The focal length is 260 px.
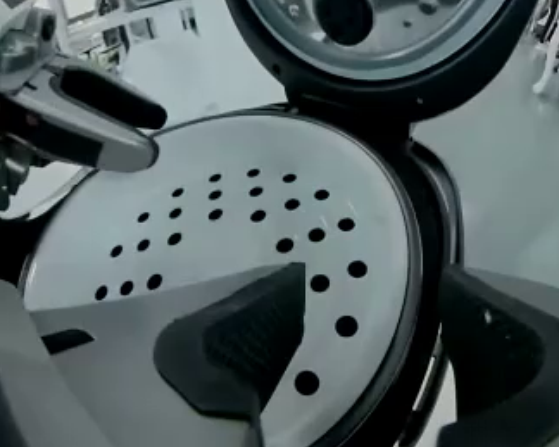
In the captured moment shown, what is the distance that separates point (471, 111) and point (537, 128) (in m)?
0.479

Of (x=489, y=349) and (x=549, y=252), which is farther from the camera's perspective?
(x=549, y=252)

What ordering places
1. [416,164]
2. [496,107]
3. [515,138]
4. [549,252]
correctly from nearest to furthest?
[416,164] → [549,252] → [515,138] → [496,107]

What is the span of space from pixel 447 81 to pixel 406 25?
1.72 inches

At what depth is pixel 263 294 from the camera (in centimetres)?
9.7

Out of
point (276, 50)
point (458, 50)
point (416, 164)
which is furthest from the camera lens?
point (276, 50)

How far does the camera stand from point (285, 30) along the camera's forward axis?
0.178 metres

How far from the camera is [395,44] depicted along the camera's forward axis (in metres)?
0.121

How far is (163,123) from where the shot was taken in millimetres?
225

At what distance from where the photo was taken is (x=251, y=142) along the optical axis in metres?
0.205

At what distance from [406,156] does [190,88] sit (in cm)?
127.7

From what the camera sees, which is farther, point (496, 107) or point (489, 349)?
point (496, 107)

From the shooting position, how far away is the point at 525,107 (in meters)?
1.174

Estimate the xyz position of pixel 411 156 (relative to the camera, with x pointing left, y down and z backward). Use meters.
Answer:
(-0.091, -0.044, -0.161)

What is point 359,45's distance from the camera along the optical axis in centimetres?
14.1

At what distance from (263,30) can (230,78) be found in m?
0.611

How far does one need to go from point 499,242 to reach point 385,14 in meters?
1.138

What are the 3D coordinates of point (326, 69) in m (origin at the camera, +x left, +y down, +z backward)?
(-0.031, -0.115, -0.173)

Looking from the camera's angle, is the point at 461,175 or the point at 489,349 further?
the point at 461,175

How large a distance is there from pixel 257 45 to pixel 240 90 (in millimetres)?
625

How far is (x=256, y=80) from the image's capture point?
756mm

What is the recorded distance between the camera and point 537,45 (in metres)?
1.647

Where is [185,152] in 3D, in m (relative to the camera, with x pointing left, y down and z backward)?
(0.078, -0.054, -0.213)
